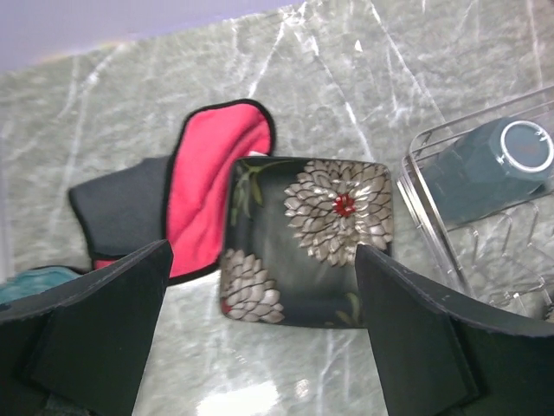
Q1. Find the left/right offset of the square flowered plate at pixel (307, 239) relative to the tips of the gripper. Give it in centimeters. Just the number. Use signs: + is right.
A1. 4.2

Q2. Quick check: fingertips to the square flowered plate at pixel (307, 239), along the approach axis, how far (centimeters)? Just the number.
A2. 15.0

